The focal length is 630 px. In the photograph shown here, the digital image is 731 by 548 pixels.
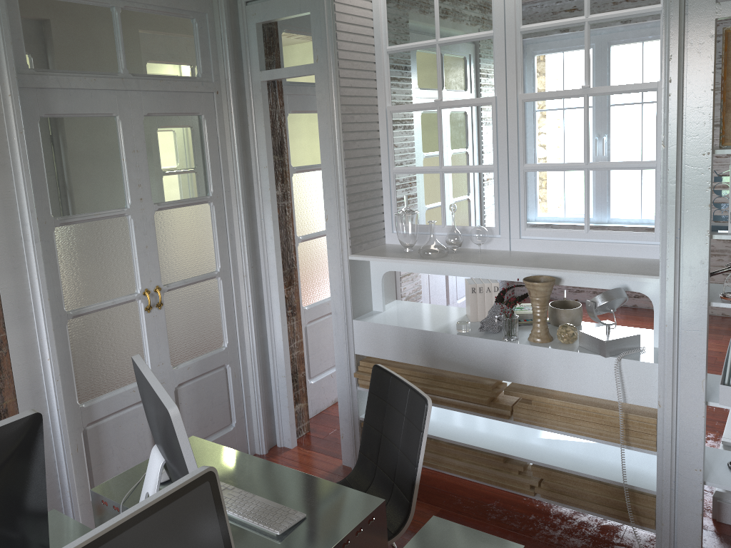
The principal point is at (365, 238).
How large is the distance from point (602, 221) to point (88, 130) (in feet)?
7.67

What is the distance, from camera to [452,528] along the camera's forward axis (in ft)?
5.68

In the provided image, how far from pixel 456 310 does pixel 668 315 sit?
3.92 feet

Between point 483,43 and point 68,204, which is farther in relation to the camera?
point 483,43

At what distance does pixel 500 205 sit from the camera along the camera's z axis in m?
3.10

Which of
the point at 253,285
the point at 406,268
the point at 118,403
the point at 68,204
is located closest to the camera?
the point at 68,204

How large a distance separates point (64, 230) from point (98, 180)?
0.27 meters

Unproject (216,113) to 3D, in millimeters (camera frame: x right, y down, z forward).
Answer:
(-796, -671, 3378)

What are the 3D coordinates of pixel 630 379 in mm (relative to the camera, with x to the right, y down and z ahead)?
(1072, 571, 2554)

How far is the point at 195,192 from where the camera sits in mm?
3315

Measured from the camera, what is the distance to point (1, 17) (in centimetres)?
241

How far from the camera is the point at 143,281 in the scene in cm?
306

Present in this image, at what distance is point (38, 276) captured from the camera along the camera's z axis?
2.57 m

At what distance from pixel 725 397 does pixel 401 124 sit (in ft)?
6.40

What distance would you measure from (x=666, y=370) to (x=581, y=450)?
691mm

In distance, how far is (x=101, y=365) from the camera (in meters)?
2.91

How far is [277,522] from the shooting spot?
1.78 m

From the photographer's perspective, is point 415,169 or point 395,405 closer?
point 395,405

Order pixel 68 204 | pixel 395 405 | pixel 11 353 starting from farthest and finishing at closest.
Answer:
pixel 68 204
pixel 11 353
pixel 395 405

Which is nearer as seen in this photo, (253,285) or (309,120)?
(253,285)

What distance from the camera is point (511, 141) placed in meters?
3.01

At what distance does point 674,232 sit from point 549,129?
0.81 metres

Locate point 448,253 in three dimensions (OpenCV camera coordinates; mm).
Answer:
(412, 74, 3132)
